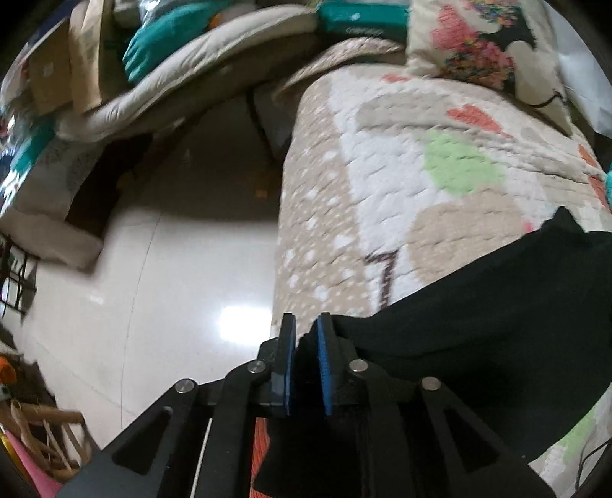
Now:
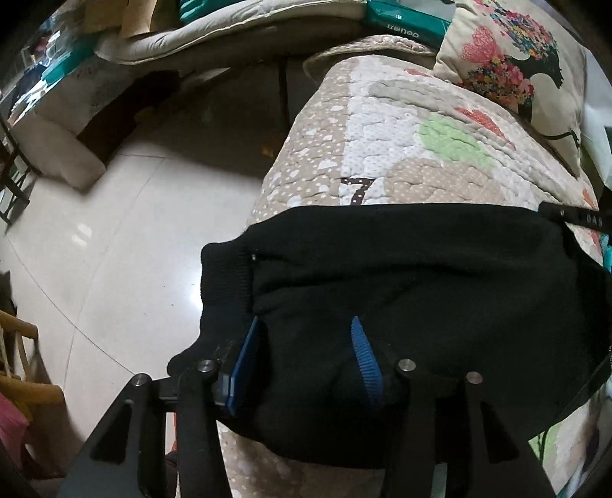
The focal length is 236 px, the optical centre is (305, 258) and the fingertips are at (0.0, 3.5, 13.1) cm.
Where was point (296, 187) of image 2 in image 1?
[318, 274]
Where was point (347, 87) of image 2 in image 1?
[331, 122]
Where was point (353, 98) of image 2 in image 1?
[343, 137]
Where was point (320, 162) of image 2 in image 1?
[334, 238]
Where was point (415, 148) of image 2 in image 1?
[428, 192]
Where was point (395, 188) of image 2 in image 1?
[420, 256]
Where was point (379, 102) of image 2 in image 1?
[373, 136]
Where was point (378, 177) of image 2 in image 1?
[401, 247]
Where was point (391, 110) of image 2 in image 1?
[388, 145]
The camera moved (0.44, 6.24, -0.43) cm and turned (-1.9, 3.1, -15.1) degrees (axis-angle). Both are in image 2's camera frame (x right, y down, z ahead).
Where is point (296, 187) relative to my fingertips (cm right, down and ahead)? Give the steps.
In image 1: (318, 274)
Lens distortion: small
Without the rotation = (318, 274) rotated by (1.9, -3.1, 15.1) degrees = (302, 267)
Disparity in y = 267 − 187 = 80 px
Pixels from centre = 267 − 258 = 9 px
Depth = (focal length × move down − pixels from centre × move ahead) ÷ disparity = (236 × 6.24 − 9 × (-0.43)) ÷ 80 = (1472.64 − (-3.87)) ÷ 80 = 1476.51 ÷ 80 = 18.5 cm
Right of the camera = (x − centre x) × depth ÷ focal length = (296 − 305) × 18.5 ÷ 236 = -0.7 cm
Down from the camera = (y − centre y) × depth ÷ focal length = (187 − 258) × 18.5 ÷ 236 = -5.6 cm
From the fingertips = (right, down, depth) − fingertips = (-0.7, -5.6, 18.5) − (0.0, 3.5, 13.1) = (-0.7, -9.1, 5.4) cm
If I closed now, would that point be between the fingertips? no
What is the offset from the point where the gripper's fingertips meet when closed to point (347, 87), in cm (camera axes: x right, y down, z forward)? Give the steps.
In image 1: (331, 122)
Lens distortion: too large to triangulate
Estimated depth ≈ 22.7 cm
Right of the camera ≈ 5.1 cm
Down from the camera ≈ -20.6 cm
From the fingertips = (right, down, depth) − fingertips = (5.1, -20.6, 22.7) − (0.0, 3.5, 13.1) = (5.1, -24.1, 9.6) cm
If I closed now, would that point be between the fingertips? no
